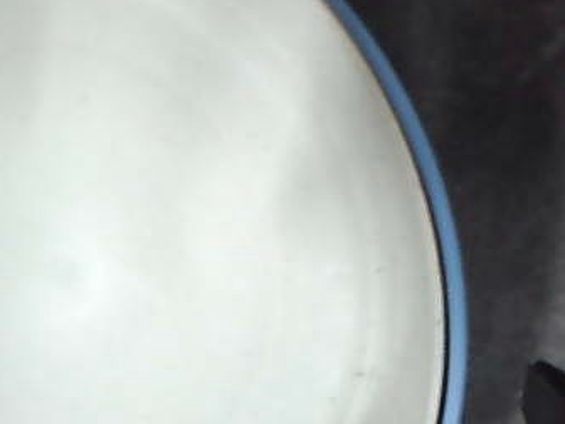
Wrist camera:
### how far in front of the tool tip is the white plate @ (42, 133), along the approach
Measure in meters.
0.096 meters.

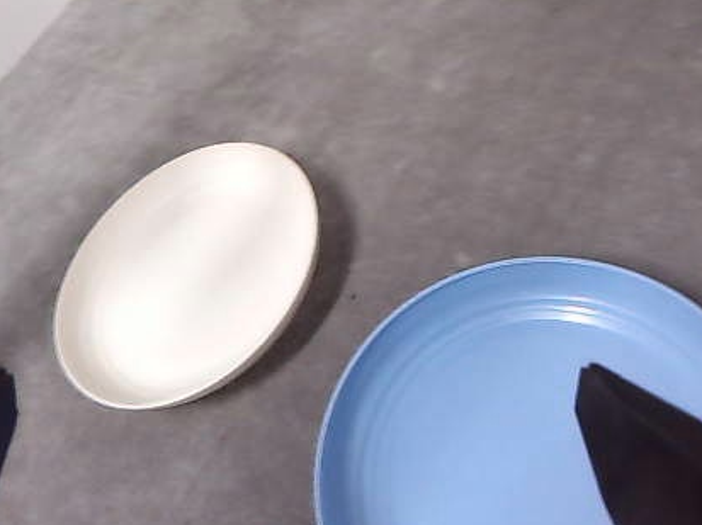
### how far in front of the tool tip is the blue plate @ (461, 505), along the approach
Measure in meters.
0.175 meters.

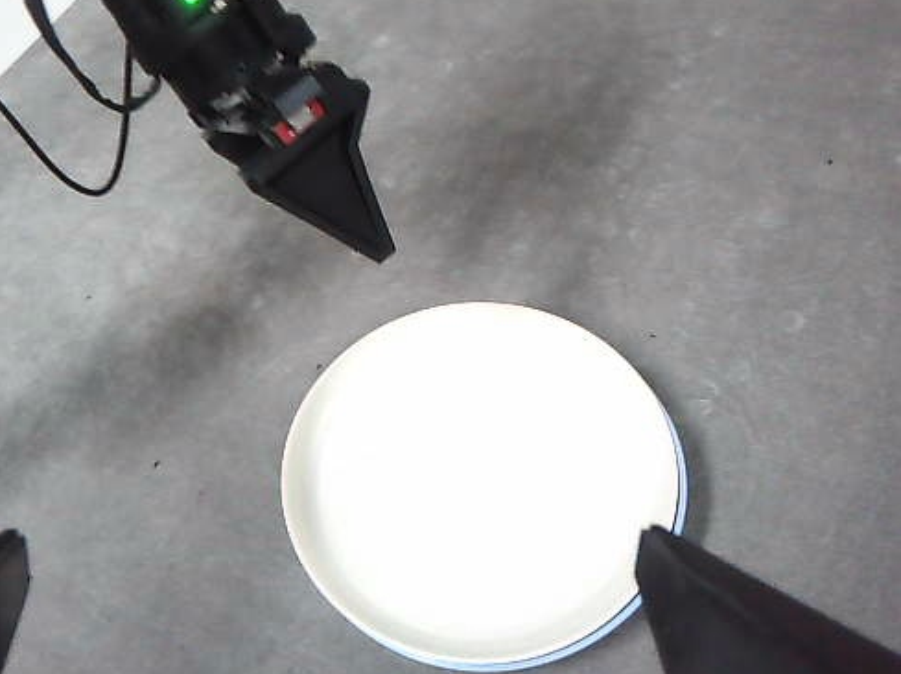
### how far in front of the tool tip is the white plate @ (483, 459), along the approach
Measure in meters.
0.306 meters.

